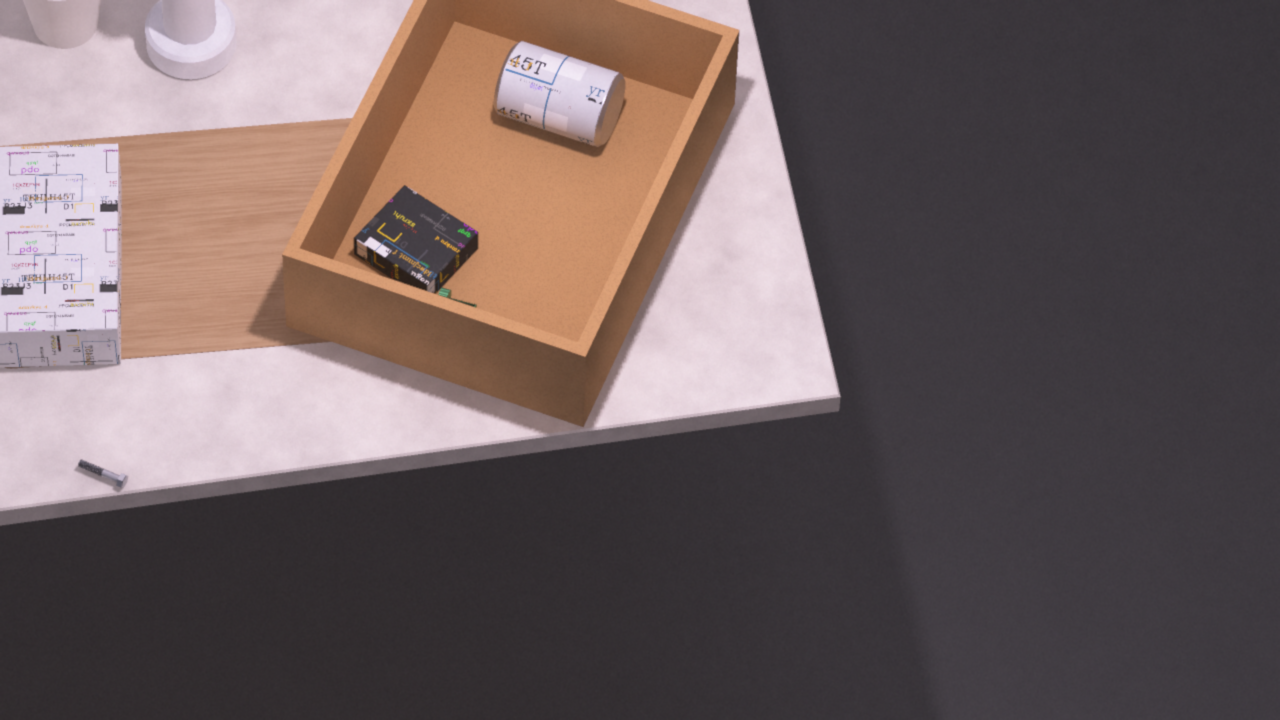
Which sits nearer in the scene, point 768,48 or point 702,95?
point 702,95

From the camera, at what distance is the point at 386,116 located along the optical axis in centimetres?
506.2

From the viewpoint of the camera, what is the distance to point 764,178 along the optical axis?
201.23 inches

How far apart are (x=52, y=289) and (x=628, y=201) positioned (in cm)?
55.9

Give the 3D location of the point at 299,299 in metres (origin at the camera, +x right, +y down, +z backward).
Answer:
(-0.317, -0.056, -4.956)

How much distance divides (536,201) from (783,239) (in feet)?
0.783

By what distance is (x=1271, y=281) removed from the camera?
5.787 m

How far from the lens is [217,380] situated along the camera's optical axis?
16.307ft

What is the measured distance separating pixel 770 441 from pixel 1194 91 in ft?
2.194

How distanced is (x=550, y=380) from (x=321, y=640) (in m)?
0.710

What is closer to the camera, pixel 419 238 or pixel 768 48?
pixel 419 238

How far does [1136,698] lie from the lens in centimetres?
549.8

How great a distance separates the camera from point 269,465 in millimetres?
4921

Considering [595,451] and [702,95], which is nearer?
[702,95]

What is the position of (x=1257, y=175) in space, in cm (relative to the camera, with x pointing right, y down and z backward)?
(68.0, -20.3, -586.4)

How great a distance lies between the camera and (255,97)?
5149 mm

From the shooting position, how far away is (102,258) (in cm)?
496.8
